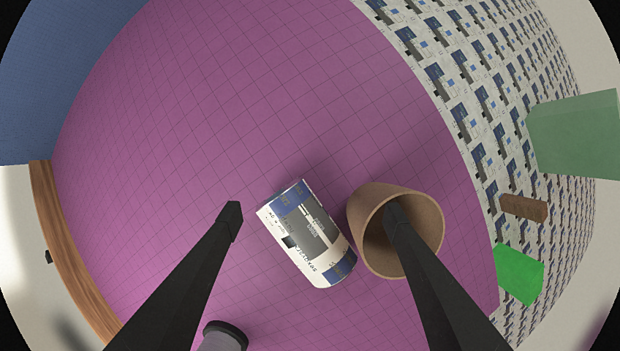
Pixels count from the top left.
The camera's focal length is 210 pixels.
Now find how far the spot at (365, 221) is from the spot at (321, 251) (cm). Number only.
7.0
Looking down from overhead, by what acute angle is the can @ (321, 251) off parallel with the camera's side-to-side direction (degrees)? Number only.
55
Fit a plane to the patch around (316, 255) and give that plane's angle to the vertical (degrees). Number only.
87
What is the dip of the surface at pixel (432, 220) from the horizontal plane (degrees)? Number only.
89
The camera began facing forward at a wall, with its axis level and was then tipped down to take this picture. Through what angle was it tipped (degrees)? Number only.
85
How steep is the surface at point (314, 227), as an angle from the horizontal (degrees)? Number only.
30
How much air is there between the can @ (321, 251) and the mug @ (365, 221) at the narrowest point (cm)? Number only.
1.0
